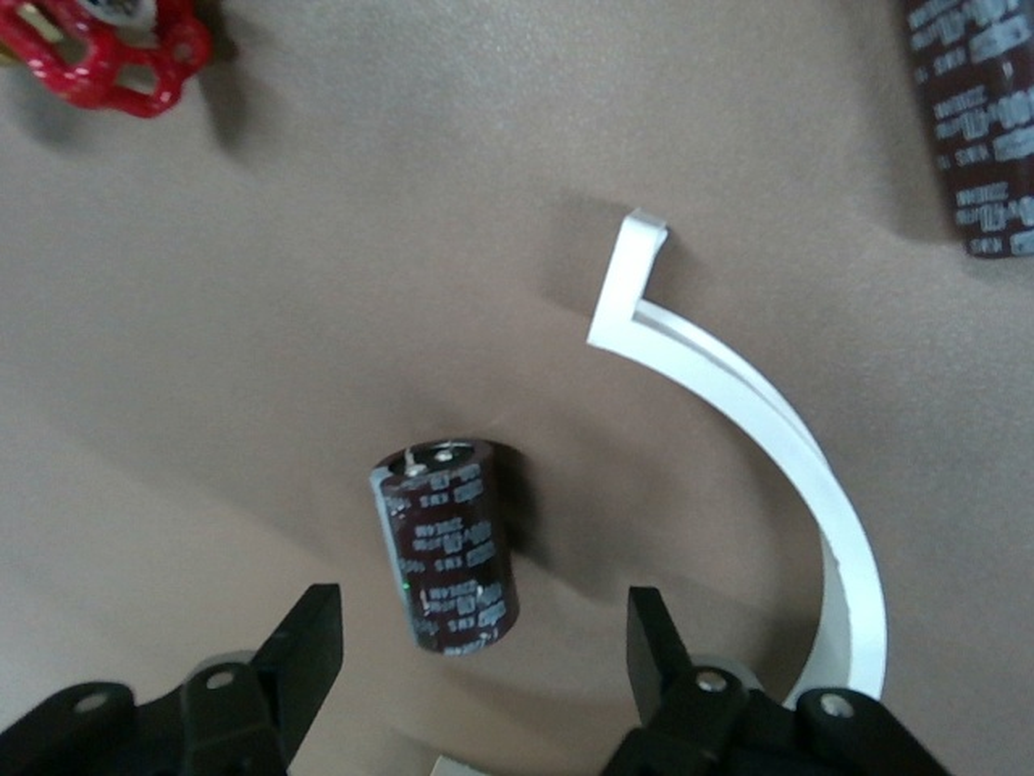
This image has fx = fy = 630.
Input: On the image's horizontal axis, does the small dark electrolytic capacitor at (437,497) fall left or right of the dark brown capacitor at (971,47)?
Output: left
Input: To reach the small dark electrolytic capacitor at (437,497) in this image, which way should the dark brown capacitor at (971,47) go vertically?
Output: down
Input: Would the small dark electrolytic capacitor at (437,497) be too wide to fit between fingers spread 50 mm apart? (yes/no)
Output: no
